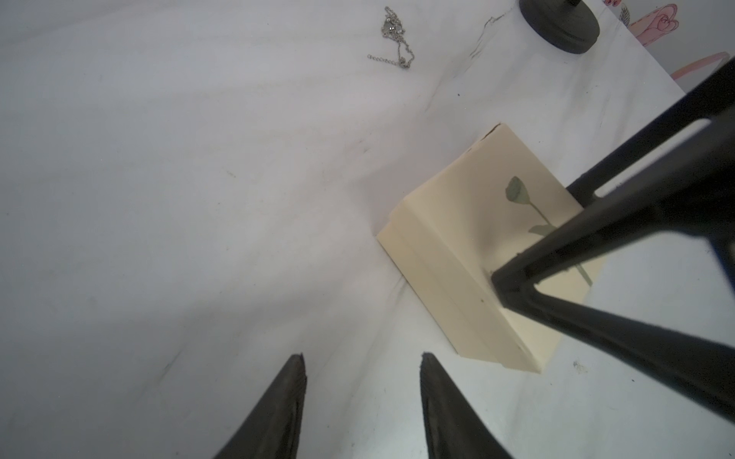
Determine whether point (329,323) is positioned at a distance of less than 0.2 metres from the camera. yes
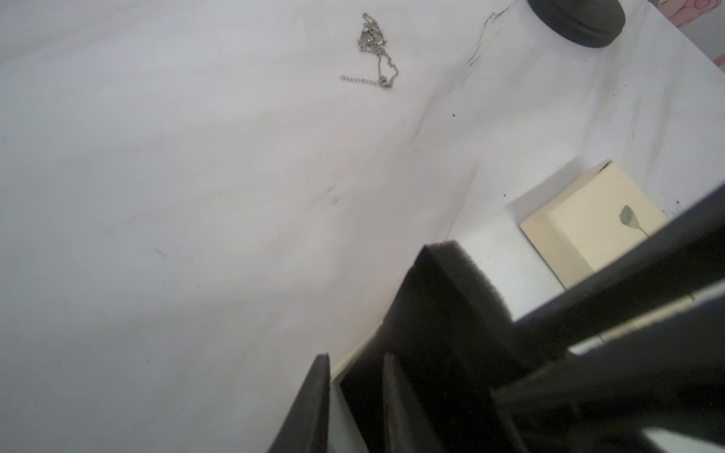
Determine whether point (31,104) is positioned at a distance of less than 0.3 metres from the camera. yes
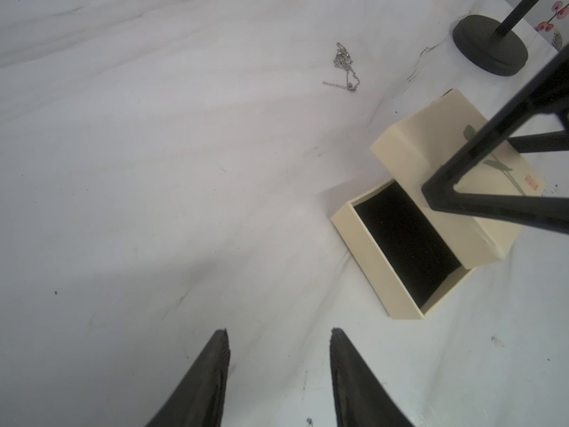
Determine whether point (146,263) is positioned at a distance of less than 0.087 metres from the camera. no
